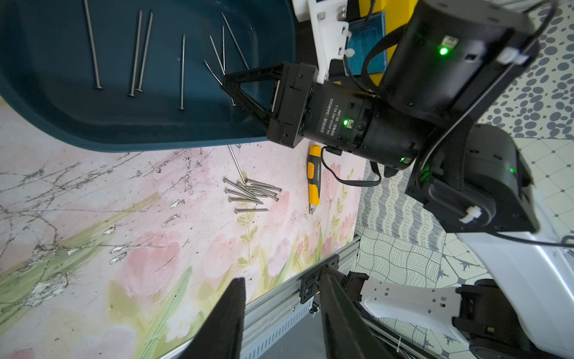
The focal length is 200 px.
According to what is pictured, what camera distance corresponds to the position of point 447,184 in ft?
0.498

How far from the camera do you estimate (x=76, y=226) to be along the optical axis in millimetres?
180

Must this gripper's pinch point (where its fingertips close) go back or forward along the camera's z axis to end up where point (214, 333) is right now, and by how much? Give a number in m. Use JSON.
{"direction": "back", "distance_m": 0.032}

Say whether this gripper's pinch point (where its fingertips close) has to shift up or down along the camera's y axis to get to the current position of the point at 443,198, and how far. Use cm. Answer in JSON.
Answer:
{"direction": "up", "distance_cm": 3.3}

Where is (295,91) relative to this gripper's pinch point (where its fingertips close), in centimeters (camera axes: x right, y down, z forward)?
(1.0, -11.5, 7.2)

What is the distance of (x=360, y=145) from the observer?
18.7 centimetres

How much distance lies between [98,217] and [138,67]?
140mm

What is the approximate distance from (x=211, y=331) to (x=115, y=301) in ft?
0.746

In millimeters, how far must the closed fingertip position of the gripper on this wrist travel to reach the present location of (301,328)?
558

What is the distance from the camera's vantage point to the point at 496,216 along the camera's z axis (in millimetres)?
159

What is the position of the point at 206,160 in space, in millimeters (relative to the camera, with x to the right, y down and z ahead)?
(-100, -17, 265)

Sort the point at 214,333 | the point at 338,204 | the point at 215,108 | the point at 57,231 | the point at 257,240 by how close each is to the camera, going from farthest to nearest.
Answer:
the point at 338,204
the point at 257,240
the point at 215,108
the point at 57,231
the point at 214,333

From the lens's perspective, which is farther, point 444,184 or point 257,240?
point 257,240

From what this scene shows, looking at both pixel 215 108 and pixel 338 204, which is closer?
pixel 215 108

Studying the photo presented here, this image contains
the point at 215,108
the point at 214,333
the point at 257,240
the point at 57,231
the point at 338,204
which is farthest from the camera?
the point at 338,204

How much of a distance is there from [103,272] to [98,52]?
0.630 feet

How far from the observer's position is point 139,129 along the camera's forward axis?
0.193 meters

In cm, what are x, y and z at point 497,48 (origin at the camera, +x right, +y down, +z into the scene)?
(12.3, -6.8, 11.5)

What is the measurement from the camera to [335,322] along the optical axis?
7.4 cm

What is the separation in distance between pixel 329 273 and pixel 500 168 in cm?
48.0

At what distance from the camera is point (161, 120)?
0.213 metres

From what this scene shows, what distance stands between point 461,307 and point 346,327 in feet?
1.211

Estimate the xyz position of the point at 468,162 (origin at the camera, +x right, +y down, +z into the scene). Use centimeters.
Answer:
(14.0, -0.8, 15.2)

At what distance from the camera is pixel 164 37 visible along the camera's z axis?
20.4 cm

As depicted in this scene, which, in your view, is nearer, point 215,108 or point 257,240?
point 215,108

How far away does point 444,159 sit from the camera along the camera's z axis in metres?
0.155

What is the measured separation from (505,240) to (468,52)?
15.7cm
